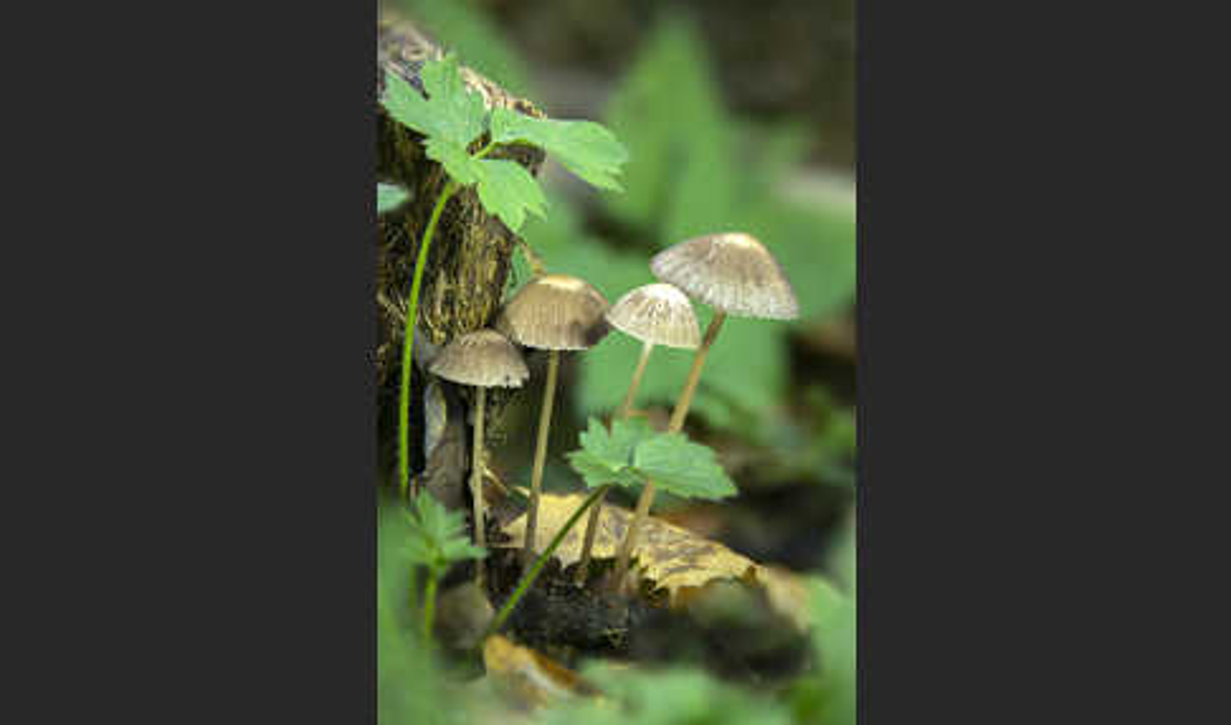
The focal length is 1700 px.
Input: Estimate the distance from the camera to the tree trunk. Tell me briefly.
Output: Estimated at 38.9cm.
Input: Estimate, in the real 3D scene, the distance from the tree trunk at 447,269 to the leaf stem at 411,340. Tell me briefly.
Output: Just about 1.9cm.
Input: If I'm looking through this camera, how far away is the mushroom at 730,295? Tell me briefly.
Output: Roughly 37.3cm.
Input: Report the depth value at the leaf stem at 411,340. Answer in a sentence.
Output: That's 38.4cm.
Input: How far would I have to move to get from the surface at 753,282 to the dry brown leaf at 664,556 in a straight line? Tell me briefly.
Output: 6.6cm or so.
